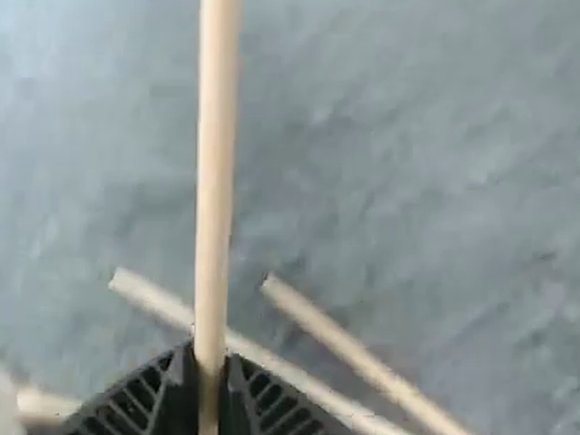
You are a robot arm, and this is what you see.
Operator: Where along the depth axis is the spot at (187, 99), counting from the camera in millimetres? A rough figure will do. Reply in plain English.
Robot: The spot at (187, 99) has a depth from the camera of 320 millimeters.
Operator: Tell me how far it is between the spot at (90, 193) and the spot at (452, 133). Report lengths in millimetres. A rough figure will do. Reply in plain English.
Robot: From the spot at (90, 193) to the spot at (452, 133) it is 167 millimeters.
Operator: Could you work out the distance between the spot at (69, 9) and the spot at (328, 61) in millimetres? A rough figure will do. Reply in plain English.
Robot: The actual distance between the spot at (69, 9) and the spot at (328, 61) is close to 160 millimeters.
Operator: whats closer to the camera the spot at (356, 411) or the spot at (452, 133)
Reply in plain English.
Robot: Weighing the spot at (356, 411) against the spot at (452, 133) for camera distance, the nearer is the spot at (356, 411).
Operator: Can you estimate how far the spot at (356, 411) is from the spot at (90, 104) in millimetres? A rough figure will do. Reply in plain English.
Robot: The distance from the spot at (90, 104) to the spot at (356, 411) is 204 millimeters.
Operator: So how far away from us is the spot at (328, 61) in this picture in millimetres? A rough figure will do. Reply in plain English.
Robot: The camera depth at the spot at (328, 61) is 323 millimeters.
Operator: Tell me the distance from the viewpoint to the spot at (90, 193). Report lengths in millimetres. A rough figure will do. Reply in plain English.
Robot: The spot at (90, 193) appears at a camera distance of 289 millimeters.
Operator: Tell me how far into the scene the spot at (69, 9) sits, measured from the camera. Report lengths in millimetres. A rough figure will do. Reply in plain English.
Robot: The camera's distance to the spot at (69, 9) comes out to 370 millimeters.
